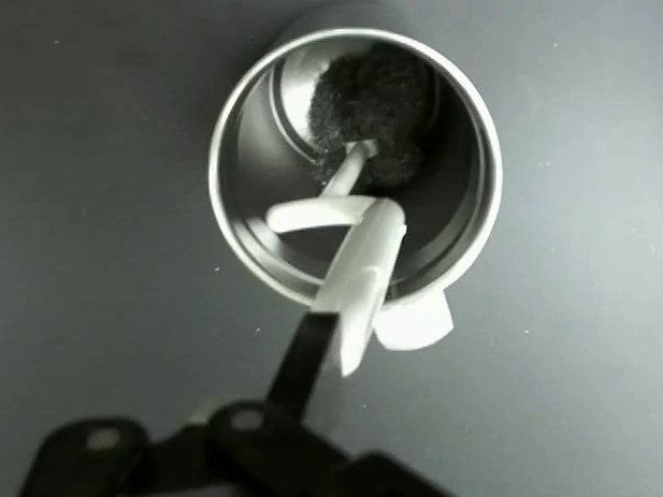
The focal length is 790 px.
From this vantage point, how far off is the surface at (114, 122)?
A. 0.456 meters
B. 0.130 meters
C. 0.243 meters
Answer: A
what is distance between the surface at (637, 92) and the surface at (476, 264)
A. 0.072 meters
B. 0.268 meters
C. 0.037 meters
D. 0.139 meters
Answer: D
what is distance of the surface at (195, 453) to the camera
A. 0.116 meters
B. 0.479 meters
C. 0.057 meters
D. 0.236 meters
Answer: A
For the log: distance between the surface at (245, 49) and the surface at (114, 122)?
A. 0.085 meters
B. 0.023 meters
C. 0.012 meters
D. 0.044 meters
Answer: A
